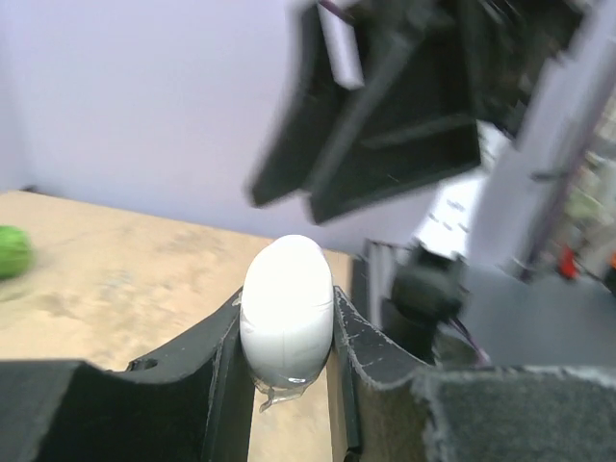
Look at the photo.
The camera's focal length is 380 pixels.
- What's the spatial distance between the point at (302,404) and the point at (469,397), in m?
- 0.420m
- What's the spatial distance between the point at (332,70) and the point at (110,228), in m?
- 0.605m
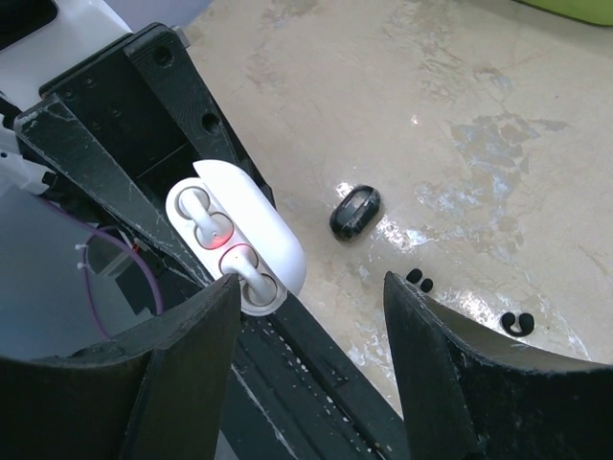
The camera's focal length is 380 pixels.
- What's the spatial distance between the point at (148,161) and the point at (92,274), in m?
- 0.405m
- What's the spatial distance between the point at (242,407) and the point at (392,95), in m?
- 0.405m
